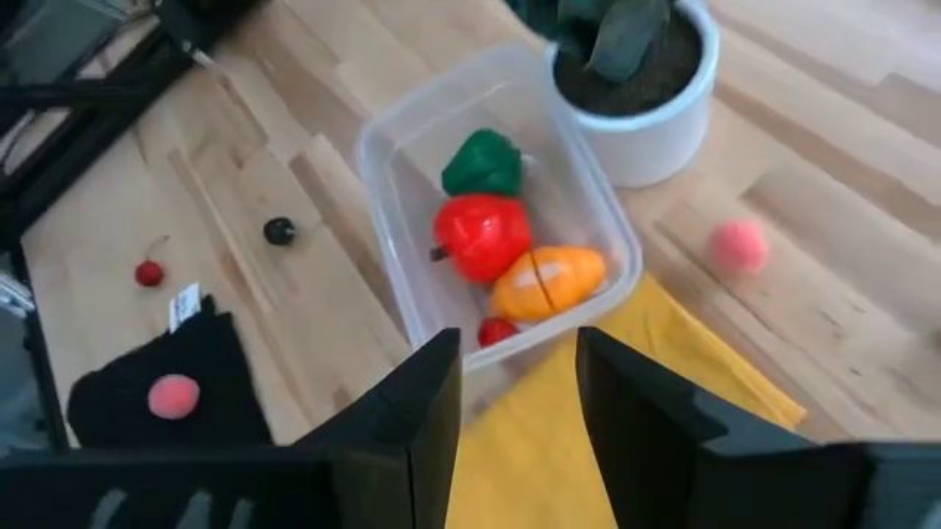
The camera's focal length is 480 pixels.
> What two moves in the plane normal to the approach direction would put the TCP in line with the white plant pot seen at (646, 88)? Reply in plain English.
Go 78mm to the right and 55mm up.
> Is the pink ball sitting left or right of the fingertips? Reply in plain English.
My answer: right.
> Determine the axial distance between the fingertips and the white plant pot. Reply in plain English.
178mm.
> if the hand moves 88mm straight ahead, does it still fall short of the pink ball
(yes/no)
yes
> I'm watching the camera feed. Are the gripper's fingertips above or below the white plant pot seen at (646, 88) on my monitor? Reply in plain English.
The gripper's fingertips appear below the white plant pot seen at (646, 88) in the picture.
